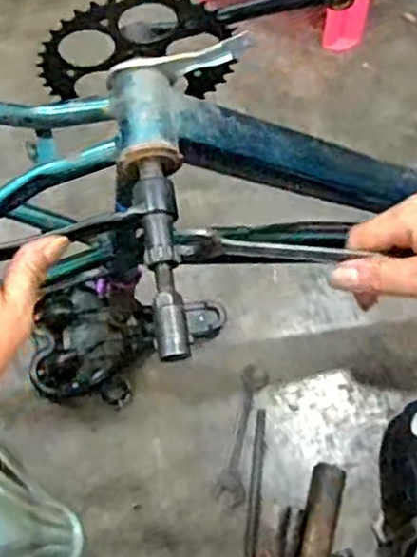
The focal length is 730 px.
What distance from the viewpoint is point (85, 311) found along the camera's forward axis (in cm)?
93.5

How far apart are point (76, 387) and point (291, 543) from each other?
11.60 inches

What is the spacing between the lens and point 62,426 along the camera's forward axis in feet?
2.990

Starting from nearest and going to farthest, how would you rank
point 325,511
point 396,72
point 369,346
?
point 325,511 < point 369,346 < point 396,72

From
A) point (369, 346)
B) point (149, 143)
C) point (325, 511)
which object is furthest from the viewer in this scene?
point (369, 346)

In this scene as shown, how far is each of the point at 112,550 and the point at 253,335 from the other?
302 millimetres

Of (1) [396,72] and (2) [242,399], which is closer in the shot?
(2) [242,399]

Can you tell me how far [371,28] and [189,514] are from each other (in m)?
0.797

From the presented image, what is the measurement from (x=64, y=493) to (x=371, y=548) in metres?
0.348

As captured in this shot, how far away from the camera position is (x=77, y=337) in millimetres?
934

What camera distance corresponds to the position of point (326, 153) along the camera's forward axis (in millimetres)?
569

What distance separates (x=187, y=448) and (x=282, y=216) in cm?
33.7

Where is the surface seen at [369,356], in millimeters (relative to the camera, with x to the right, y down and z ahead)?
(198, 92, 972)

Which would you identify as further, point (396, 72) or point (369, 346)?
point (396, 72)

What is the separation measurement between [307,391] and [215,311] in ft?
0.481

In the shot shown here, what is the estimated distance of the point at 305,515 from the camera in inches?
34.60

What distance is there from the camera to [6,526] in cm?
69.3

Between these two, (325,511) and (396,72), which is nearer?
(325,511)

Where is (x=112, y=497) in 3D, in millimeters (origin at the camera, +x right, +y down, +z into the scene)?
(-114, 249, 890)

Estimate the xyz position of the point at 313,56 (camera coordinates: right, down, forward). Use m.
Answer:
(0.162, -0.340, 1.098)

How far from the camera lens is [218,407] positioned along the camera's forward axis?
92.7 centimetres

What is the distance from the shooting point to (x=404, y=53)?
3.802 ft

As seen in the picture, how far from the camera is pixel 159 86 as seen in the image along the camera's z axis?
480mm
